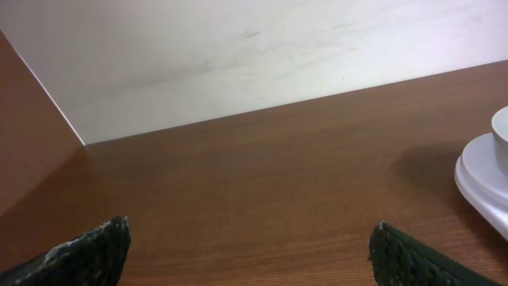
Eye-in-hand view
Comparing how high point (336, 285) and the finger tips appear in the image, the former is lower.
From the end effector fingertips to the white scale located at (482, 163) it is 29 cm.
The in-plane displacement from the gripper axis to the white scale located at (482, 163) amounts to 24 cm right and 6 cm down.
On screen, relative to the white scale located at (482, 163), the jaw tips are lower.
